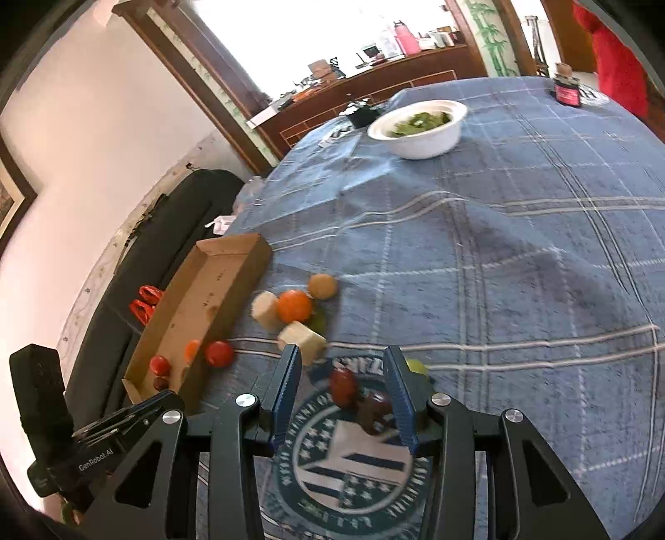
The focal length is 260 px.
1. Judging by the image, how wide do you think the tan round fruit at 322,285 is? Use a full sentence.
From the image, the width of the tan round fruit at 322,285 is estimated at 2.8 centimetres.
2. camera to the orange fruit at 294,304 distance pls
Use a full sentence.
Measured from the camera, the orange fruit at 294,304 is 23.2 centimetres away.
